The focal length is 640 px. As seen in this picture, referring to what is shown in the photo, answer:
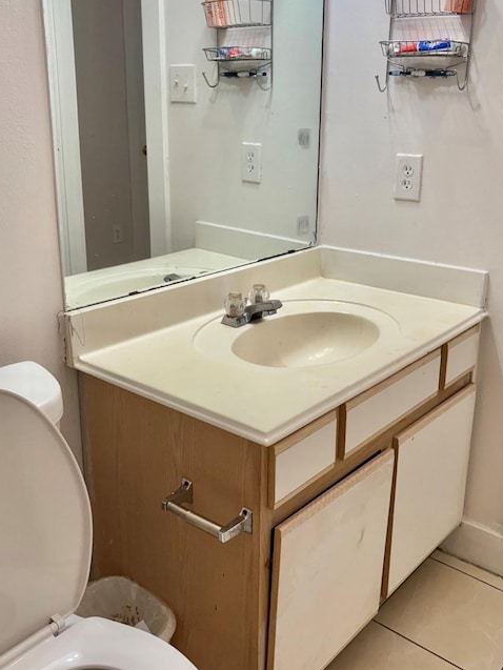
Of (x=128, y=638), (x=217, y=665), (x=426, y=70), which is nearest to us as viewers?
(x=128, y=638)

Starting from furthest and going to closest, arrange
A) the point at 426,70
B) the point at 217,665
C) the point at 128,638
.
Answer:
the point at 426,70 > the point at 217,665 > the point at 128,638

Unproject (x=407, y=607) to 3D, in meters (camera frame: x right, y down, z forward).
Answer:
(0.43, 0.74, 1.77)

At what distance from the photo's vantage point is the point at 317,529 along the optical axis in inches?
49.3

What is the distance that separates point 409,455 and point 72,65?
113 cm

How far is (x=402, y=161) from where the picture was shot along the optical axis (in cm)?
171

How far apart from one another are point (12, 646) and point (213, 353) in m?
0.64

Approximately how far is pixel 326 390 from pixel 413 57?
948 millimetres

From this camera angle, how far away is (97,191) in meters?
1.38

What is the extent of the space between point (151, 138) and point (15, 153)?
0.43 meters

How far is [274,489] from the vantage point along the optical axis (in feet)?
3.71

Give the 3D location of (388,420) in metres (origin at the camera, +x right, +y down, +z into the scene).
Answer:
(0.30, 0.19, 1.40)

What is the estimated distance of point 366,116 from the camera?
175cm

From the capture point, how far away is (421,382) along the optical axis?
1.48 metres

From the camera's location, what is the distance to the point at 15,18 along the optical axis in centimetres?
109

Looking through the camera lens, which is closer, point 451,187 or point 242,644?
point 242,644

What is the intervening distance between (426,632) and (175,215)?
1.26m

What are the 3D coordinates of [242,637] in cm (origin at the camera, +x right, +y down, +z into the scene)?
(-2, 57, 124)

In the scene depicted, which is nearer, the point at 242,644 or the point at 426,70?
the point at 242,644

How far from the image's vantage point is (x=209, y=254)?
5.55ft

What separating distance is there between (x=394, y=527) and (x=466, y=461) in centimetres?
40

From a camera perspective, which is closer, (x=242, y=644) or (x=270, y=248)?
(x=242, y=644)

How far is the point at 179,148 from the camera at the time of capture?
159 centimetres
